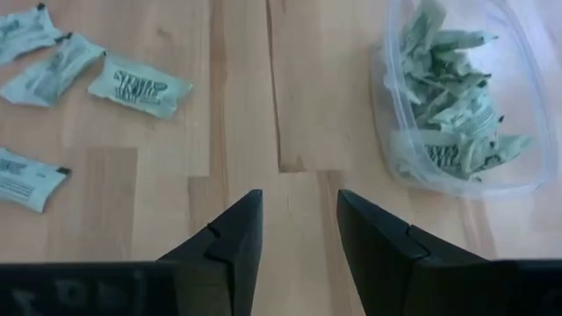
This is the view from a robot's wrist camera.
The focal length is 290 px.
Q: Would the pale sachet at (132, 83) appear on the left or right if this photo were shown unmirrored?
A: left
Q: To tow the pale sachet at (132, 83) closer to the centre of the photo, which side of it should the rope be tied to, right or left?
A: right
